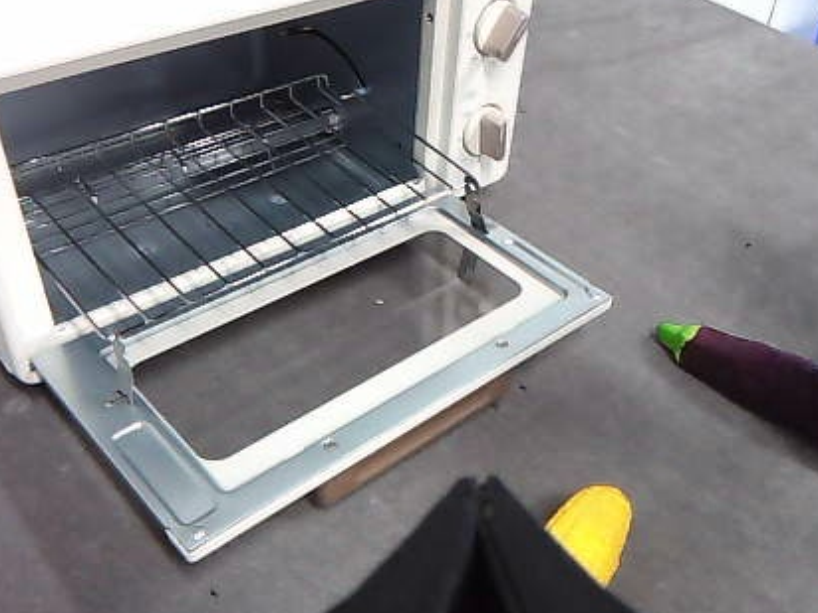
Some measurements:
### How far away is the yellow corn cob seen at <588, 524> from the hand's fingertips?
32.1 cm

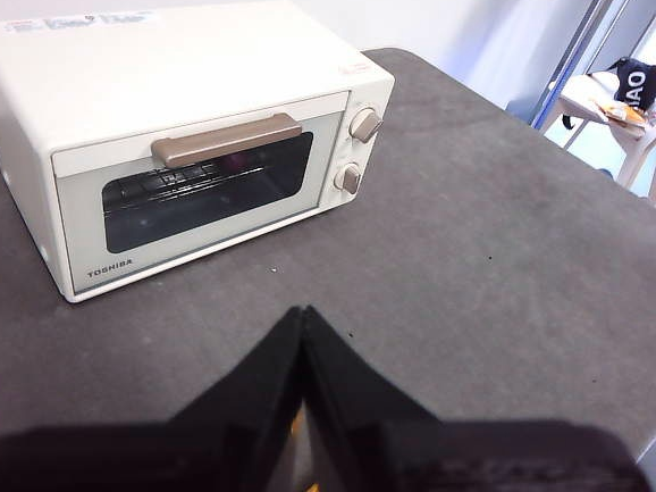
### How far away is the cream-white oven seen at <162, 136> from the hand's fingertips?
32.7 cm

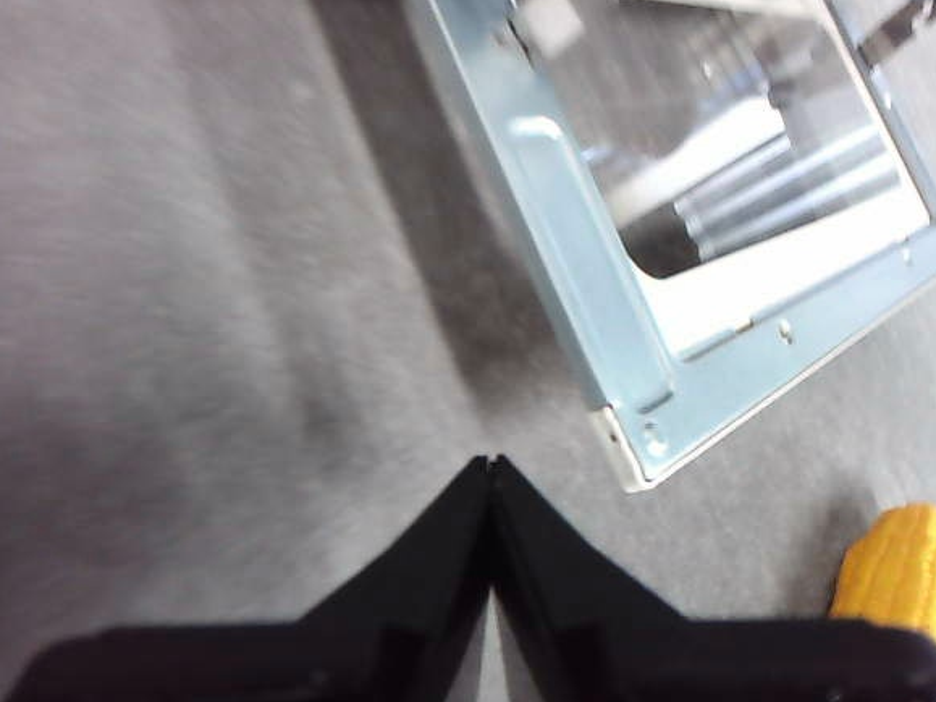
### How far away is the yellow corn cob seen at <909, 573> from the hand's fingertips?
20.2 cm

